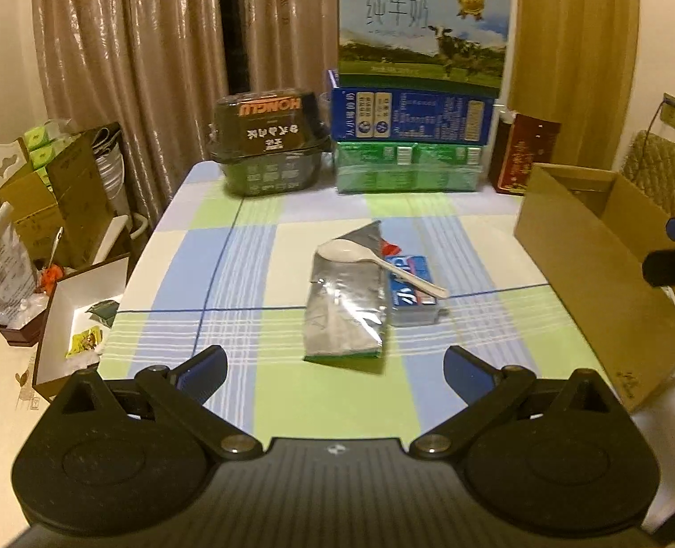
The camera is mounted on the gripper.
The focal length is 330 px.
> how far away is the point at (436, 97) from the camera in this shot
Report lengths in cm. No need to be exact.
46 cm or so.
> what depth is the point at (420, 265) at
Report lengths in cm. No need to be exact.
It's about 38 cm away.
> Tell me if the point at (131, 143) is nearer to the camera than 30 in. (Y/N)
N
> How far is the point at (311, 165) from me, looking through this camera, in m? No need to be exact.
The point at (311, 165) sits about 0.55 m away.
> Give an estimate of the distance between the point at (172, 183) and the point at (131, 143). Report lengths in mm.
They're about 302 mm apart.
